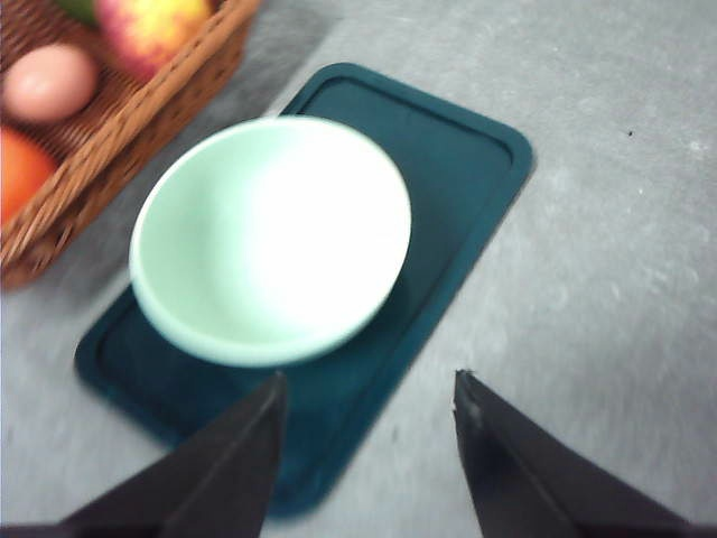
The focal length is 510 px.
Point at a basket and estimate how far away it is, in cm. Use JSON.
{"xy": [101, 146], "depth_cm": 27.1}
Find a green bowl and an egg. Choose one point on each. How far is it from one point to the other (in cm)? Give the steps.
Green bowl: pixel (270, 238), depth ≈ 29.2 cm
Egg: pixel (50, 83), depth ≈ 32.1 cm
Gap in the image plane ≈ 17.5 cm
Depth gap = 32.1 - 29.2 = 2.9 cm
Straight-line distance = sqrt(gap in the image plane^2 + depth gap^2) = sqrt(17.5^2 + 2.9^2) = 17.7 cm
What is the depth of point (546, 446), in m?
0.087
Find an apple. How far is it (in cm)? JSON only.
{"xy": [146, 30], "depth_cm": 30.2}
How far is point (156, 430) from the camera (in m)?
0.262
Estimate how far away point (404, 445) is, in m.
0.255
